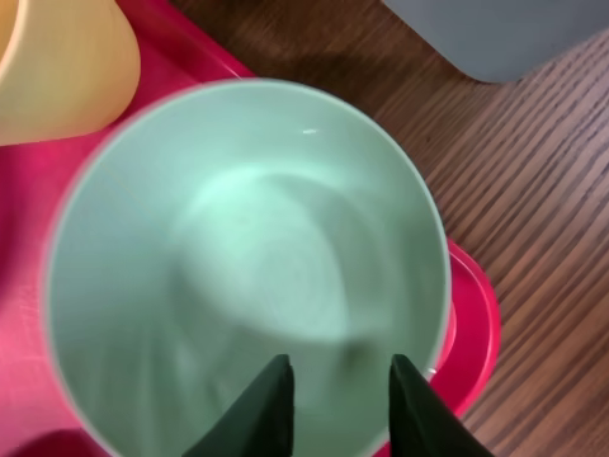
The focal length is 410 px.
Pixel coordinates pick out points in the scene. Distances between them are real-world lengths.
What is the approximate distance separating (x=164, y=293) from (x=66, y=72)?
0.270 ft

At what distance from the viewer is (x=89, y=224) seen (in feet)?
0.421

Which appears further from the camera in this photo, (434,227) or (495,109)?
(495,109)

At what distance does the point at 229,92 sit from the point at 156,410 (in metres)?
0.104

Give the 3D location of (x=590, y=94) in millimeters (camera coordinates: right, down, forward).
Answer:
(124, -58, 167)

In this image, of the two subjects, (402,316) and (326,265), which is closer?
(402,316)

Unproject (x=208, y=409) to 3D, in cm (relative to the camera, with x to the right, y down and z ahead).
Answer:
(-3.3, 6.3, 14.7)

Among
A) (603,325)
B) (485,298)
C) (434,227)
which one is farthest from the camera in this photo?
(603,325)

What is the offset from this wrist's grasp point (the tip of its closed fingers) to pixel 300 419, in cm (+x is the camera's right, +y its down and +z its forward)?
(-1.0, 3.0, 4.4)

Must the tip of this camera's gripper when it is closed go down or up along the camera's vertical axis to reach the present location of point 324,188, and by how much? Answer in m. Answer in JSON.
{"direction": "up", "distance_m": 0.049}

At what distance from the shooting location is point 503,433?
19.1cm

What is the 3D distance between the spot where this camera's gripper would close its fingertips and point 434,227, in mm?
52

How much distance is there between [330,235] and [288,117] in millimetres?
54

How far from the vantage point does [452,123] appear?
16.9 cm

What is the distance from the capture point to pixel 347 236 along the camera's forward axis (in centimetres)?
15.9

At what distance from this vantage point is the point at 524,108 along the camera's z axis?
0.551 ft

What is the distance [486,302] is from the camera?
16.3cm

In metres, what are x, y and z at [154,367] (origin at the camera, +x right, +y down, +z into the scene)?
(-0.051, 0.048, 0.146)

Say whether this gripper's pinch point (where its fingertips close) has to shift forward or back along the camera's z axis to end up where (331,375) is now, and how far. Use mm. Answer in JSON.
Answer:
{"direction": "forward", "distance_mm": 52}

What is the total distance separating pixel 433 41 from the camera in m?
0.158

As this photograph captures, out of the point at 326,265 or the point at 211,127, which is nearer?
the point at 211,127

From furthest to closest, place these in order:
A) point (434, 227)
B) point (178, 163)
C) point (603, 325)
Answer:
point (603, 325) → point (178, 163) → point (434, 227)

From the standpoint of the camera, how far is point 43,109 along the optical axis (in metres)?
0.106

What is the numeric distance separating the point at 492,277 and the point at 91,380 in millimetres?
159

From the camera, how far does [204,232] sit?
163 millimetres

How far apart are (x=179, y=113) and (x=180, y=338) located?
0.271ft

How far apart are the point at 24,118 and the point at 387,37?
12.7 cm
